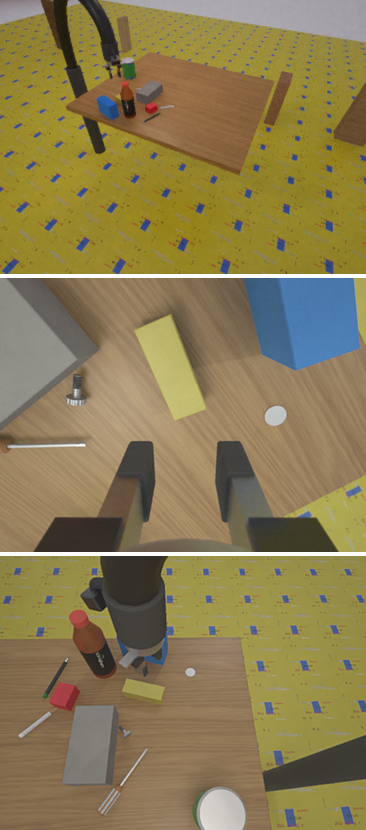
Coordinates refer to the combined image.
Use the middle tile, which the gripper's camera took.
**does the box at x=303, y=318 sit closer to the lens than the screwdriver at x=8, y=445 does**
Yes

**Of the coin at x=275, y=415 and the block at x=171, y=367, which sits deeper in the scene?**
The coin

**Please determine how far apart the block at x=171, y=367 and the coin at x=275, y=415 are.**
~4.9 inches

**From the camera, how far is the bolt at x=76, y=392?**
~9.1 inches

